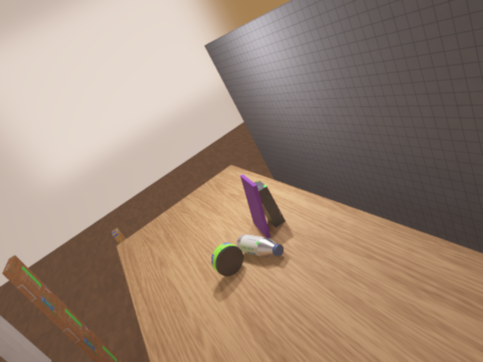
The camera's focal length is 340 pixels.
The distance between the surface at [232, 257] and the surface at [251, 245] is 6.2 cm.
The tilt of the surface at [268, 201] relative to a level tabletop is 90 deg.
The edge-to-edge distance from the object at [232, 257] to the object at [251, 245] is 1.0 cm.
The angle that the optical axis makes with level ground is 23 deg.
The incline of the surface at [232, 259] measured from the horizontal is 90 deg.
